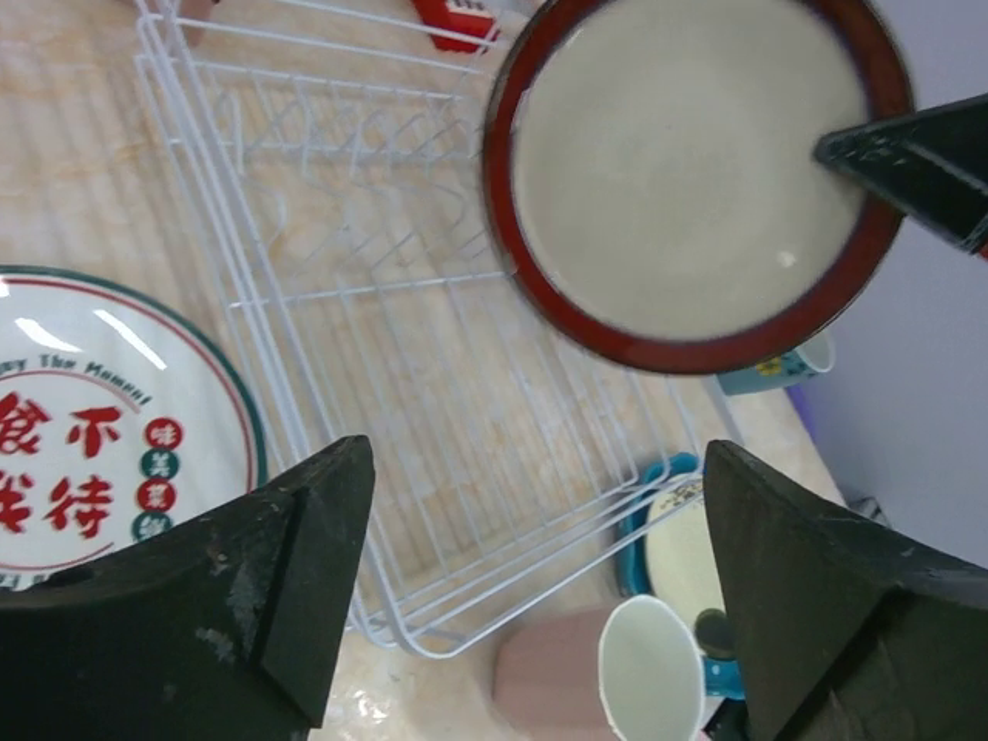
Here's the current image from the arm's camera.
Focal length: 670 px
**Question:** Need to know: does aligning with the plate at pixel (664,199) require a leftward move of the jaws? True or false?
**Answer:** false

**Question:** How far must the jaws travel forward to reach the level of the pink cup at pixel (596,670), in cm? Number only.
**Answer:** 2.0

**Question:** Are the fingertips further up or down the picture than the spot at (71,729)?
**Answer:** up

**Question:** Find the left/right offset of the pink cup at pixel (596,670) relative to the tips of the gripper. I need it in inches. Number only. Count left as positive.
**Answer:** -1.3

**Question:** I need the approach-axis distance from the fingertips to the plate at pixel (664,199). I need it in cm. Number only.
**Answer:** 18.8

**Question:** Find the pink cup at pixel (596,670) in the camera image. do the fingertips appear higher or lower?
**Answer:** higher

